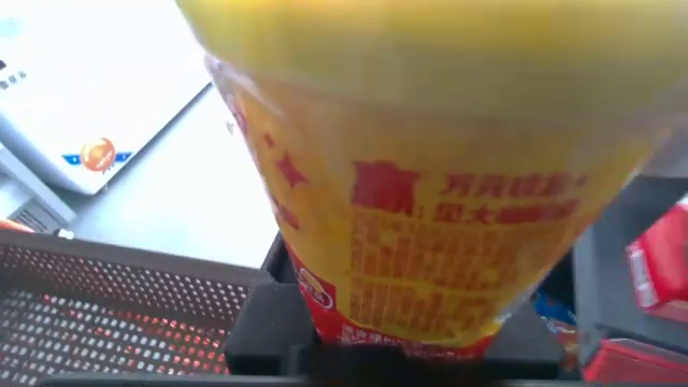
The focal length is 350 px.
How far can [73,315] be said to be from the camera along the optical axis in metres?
0.363

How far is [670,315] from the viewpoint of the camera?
0.202m

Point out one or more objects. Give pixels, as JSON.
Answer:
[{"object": "tube", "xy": [431, 215]}]

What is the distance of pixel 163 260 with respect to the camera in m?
0.318

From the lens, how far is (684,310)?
0.644 feet

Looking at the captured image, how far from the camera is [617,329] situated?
205 millimetres
